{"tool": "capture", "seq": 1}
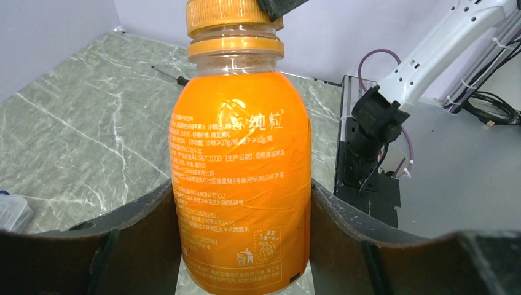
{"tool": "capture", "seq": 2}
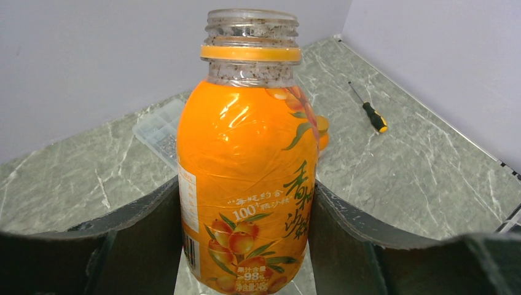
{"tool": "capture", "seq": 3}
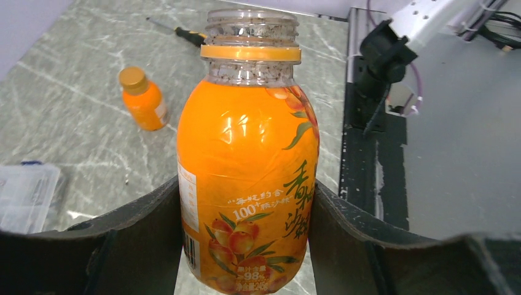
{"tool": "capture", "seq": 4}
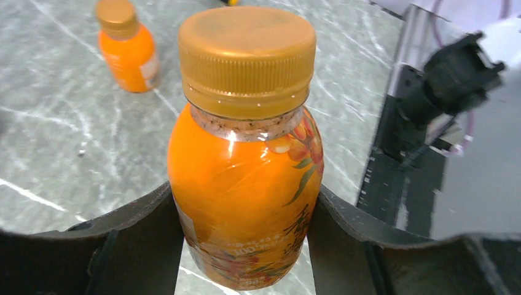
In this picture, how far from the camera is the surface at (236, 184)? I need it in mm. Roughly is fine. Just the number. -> 83
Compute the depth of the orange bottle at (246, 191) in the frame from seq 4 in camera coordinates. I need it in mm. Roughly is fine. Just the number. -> 84
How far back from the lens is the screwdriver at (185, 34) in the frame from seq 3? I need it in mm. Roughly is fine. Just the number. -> 609
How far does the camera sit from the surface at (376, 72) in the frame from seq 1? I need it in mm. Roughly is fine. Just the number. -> 742
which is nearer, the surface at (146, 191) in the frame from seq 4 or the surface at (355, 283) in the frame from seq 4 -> surface at (355, 283) in the frame from seq 4
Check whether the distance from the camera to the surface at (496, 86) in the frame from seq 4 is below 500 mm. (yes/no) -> yes
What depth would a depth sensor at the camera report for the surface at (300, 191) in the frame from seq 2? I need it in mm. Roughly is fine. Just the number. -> 105
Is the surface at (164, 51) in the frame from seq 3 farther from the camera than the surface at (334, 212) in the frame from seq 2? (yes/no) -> yes
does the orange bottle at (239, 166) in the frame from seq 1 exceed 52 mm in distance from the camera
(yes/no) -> yes
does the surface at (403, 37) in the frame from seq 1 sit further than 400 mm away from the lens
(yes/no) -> yes
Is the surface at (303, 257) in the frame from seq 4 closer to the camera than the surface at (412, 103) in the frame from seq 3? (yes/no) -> yes
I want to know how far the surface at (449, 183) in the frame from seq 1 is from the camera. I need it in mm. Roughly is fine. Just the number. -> 548
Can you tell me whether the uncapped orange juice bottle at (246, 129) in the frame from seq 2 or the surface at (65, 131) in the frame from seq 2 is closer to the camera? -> uncapped orange juice bottle at (246, 129) in the frame from seq 2
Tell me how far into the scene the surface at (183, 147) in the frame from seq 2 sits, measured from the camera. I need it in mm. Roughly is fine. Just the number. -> 102
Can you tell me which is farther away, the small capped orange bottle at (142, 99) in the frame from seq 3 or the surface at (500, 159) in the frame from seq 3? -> surface at (500, 159) in the frame from seq 3
